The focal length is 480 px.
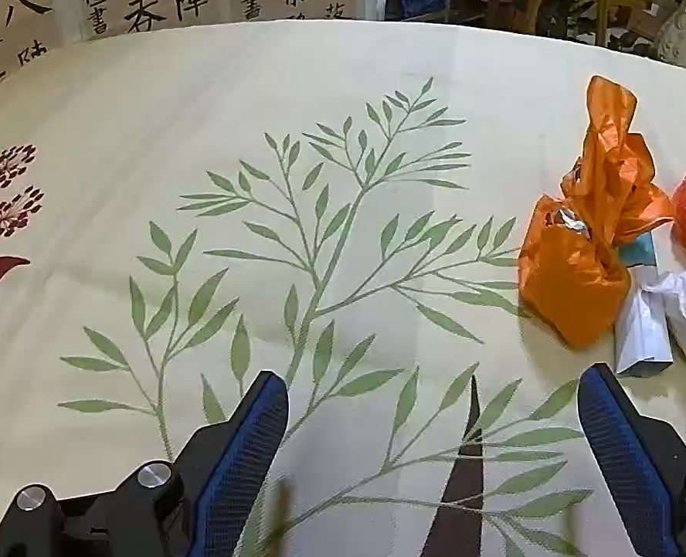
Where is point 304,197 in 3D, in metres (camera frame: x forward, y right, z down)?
(0.209, -0.017, -0.036)

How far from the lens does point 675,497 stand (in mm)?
61

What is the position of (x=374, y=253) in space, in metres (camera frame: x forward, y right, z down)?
(0.185, 0.012, -0.010)

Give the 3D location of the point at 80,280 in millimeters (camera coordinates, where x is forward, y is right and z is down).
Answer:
(184, -115, 2)

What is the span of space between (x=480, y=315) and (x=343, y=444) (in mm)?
66

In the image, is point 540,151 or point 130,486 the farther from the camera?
point 540,151

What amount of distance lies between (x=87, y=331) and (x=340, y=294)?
0.102 m

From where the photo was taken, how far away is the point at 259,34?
354 mm

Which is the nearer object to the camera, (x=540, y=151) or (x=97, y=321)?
(x=97, y=321)

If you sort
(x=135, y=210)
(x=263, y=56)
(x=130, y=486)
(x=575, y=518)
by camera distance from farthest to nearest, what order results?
(x=263, y=56) > (x=135, y=210) > (x=575, y=518) > (x=130, y=486)

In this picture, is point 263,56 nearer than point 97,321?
No

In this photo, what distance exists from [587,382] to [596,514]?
47mm

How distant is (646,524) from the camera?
63 mm

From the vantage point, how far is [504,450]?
129mm

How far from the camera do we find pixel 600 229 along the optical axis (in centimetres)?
13.9

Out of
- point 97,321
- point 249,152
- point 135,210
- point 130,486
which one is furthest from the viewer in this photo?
point 249,152

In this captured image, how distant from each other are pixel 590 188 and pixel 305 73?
21.8 cm

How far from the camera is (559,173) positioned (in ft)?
0.701

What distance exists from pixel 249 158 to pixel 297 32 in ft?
0.594

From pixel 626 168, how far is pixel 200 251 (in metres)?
0.169

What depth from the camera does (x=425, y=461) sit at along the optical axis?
130mm

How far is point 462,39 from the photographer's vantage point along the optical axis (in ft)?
1.079

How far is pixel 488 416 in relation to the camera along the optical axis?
13.7cm
